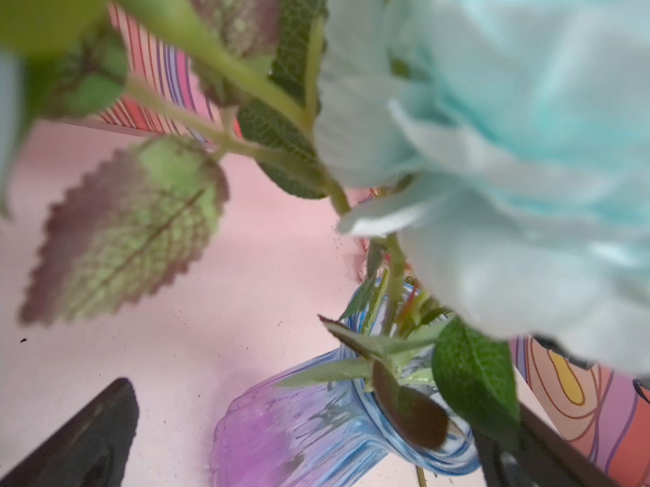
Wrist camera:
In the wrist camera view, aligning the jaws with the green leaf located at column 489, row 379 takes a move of 1.8 inches to the right and 0.6 inches up.
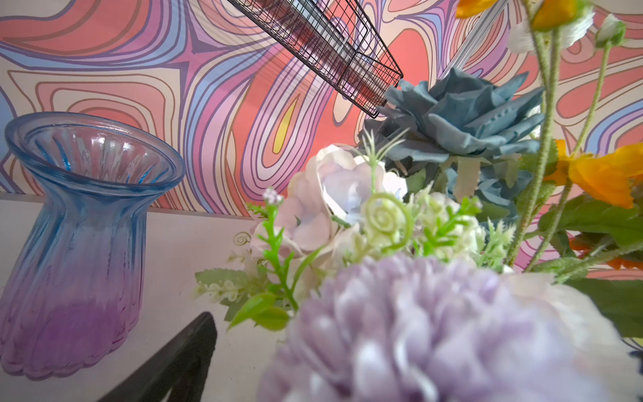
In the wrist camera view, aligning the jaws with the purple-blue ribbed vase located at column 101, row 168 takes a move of 7.9 inches to the left and 0.7 inches up.
